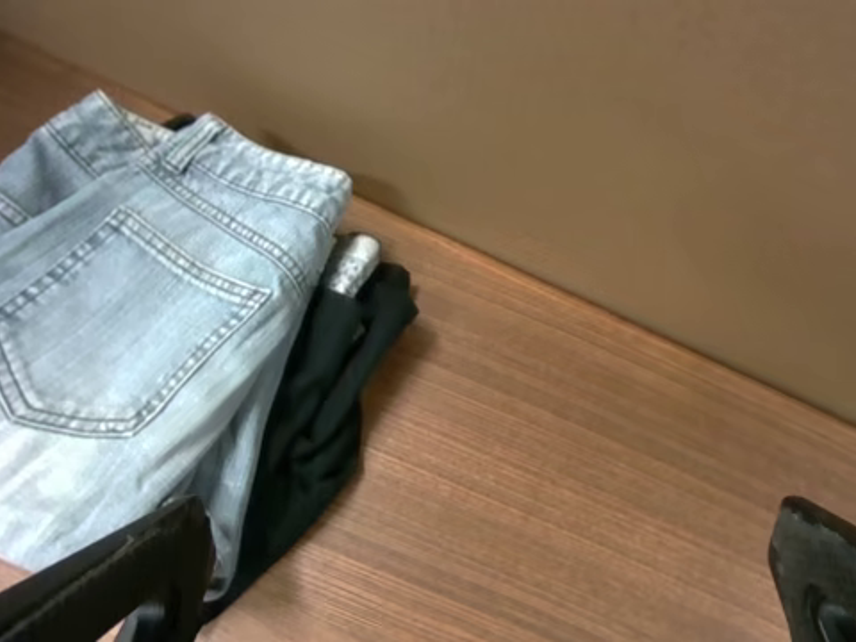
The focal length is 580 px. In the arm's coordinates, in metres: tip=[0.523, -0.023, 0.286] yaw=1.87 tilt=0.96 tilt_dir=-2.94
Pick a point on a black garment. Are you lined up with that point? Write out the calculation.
Black garment: pixel (339, 386)
Spot straight below the gripper: (422, 605)
Gap right in the picture ≈ -0.064 m
Gap up in the picture ≈ 0.123 m
Picture right, in the arm's axes = (cos(yaw), sin(yaw)) = (cos(1.87), sin(1.87)) = (-0.295, 0.956)
Picture up, in the arm's axes = (-sin(yaw), cos(yaw)) = (-0.956, -0.295)
Move = gap right * picture right + gap up * picture up = -0.064 * (-0.295, 0.956) + 0.123 * (-0.956, -0.295) = (-0.099, -0.097) m
Target = tip + move = (0.523, -0.023) + (-0.099, -0.097) = (0.424, -0.120) m
Length of the move = sqrt((-0.099)^2 + (-0.097)^2) = 0.139 m
Lined up (within 0.02 m)? 0.139 >= 0.02, so no
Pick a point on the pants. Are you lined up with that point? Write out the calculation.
Pants: pixel (95, 339)
Spot straight below the gripper: (422, 605)
Gap right in the picture ≈ -0.205 m
Gap up in the picture ≈ 0.135 m
Picture right, in the arm's axes = (cos(yaw), sin(yaw)) = (cos(1.87), sin(1.87)) = (-0.295, 0.956)
Picture up, in the arm's axes = (-sin(yaw), cos(yaw)) = (-0.956, -0.295)
Move = gap right * picture right + gap up * picture up = -0.205 * (-0.295, 0.956) + 0.135 * (-0.956, -0.295) = (-0.069, -0.236) m
Target = tip + move = (0.523, -0.023) + (-0.069, -0.236) = (0.454, -0.259) m
Length of the move = sqrt((-0.069)^2 + (-0.236)^2) = 0.246 m
Lined up (within 0.02 m)? 0.246 >= 0.02, so no
